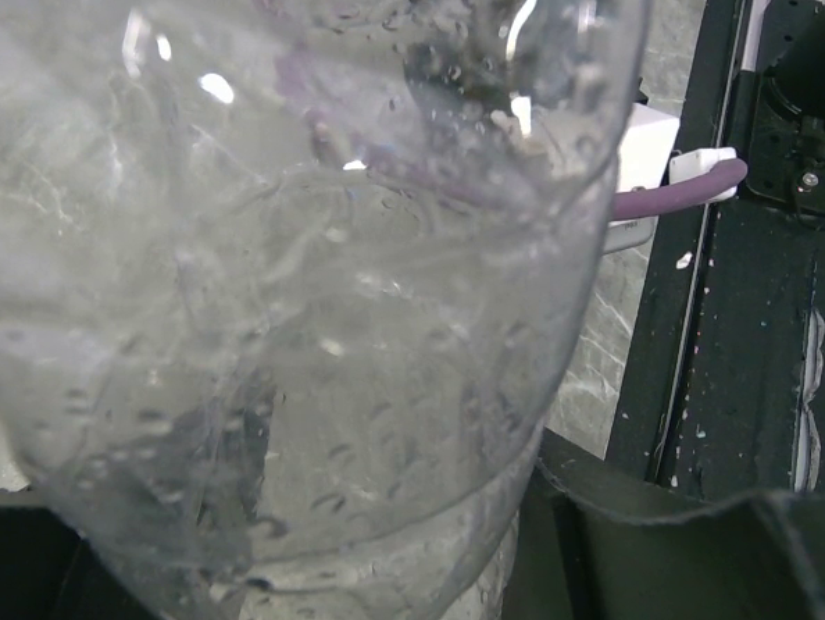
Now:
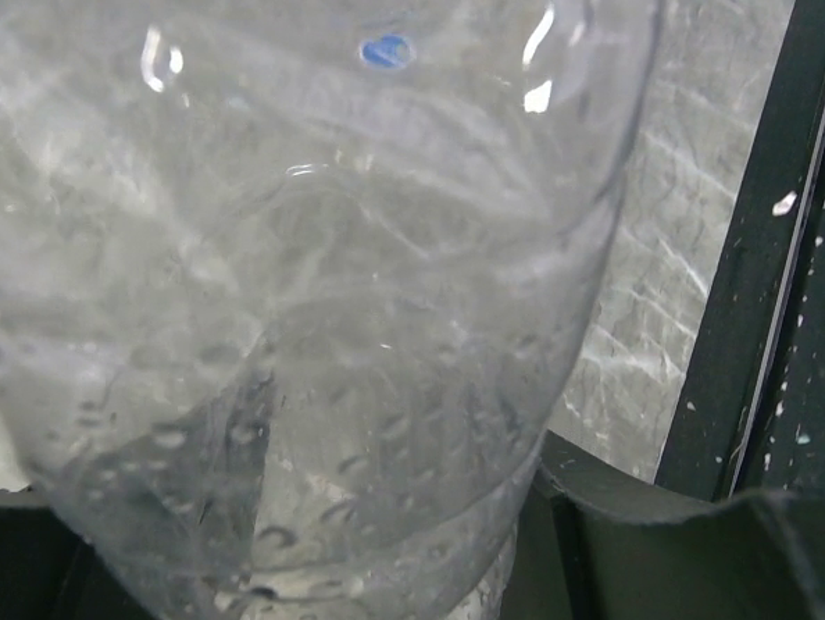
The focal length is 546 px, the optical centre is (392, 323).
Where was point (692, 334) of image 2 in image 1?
[622, 363]
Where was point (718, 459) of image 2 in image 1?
[646, 453]
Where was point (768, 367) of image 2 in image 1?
[677, 384]
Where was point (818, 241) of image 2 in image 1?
[706, 290]
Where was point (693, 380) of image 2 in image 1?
[625, 396]
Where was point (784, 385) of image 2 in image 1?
[687, 397]
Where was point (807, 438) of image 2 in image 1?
[704, 433]
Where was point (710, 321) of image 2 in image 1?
[636, 352]
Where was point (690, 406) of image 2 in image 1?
[625, 416]
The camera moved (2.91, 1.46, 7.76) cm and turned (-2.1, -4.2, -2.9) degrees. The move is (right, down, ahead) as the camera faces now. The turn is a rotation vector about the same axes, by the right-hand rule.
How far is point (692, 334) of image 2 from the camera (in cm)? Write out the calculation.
In image 1: (622, 363)
Lens distortion: small
Without the rotation = (622, 363) rotated by (2.1, 4.2, 2.9) degrees = (668, 357)
Parallax in x = 668 - 692 = -24 px
Pixels from centre = 668 - 392 = 276 px
Depth = (focal length * move right - pixels from centre * move ahead) / parallax = (546 * 2.91 - 276 * 7.76) / (-24) = (1588.86 - 2141.76) / (-24) = -552.9 / (-24) = 23.0 cm
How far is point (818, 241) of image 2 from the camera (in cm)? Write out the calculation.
In image 1: (706, 290)
Lens distortion: small
Without the rotation = (706, 290) rotated by (2.1, 4.2, 2.9) degrees = (764, 286)
Parallax in x = 764 - 818 = -54 px
Pixels from centre = 764 - 392 = 372 px
Depth = (focal length * move right - pixels from centre * move ahead) / parallax = (546 * 2.91 - 372 * 7.76) / (-54) = (1588.86 - 2886.72) / (-54) = -1297.86 / (-54) = 24.0 cm
